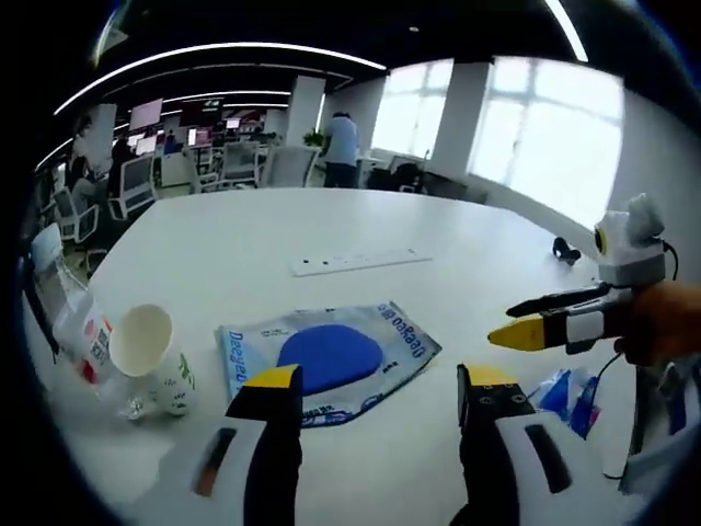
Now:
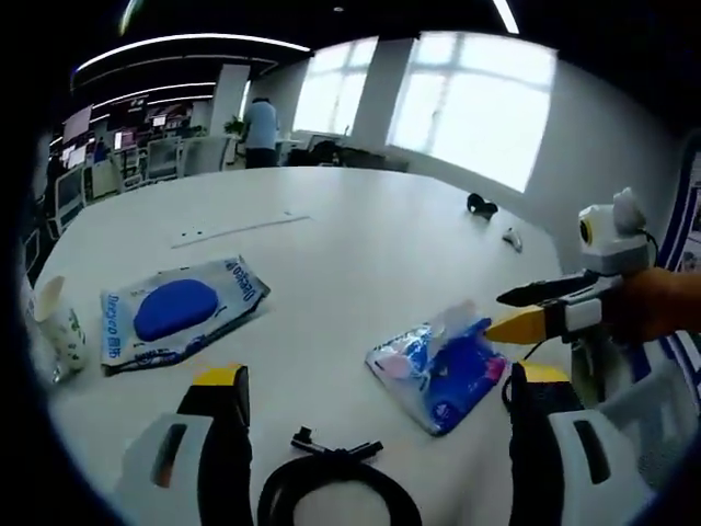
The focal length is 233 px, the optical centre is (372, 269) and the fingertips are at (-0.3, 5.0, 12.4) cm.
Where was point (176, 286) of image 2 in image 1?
[327, 332]
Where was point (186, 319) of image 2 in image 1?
[351, 374]
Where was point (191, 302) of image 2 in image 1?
[351, 354]
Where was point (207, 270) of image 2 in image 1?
[359, 316]
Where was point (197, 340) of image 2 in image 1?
[373, 399]
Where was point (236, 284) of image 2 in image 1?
[399, 337]
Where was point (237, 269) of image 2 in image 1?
[396, 319]
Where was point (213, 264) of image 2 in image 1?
[364, 310]
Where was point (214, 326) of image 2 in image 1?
[388, 384]
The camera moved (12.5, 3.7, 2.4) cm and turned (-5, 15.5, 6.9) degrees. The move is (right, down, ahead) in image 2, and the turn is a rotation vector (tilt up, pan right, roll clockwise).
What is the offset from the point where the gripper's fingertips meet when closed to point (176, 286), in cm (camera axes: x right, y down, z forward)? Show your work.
In image 1: (327, 332)
Lens distortion: too large to triangulate
Depth by eye ≈ 19.9 cm
Right of the camera ≈ -22.8 cm
Down from the camera ≈ 1.9 cm
Offset = (right, down, depth) - fingertips = (-22.8, 1.9, 19.9) - (-0.3, 5.0, 12.4) = (-22.5, -3.1, 7.5) cm
Between the fingers? no
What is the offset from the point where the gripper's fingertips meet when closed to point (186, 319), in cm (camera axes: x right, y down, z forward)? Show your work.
In image 1: (351, 374)
Lens distortion: too large to triangulate
Depth by eye ≈ 17.4 cm
Right of the camera ≈ -18.7 cm
Down from the camera ≈ 5.0 cm
Offset = (right, down, depth) - fingertips = (-18.7, 5.0, 17.4) - (-0.3, 5.0, 12.4) = (-18.4, 0.0, 5.0) cm
Between the fingers? no
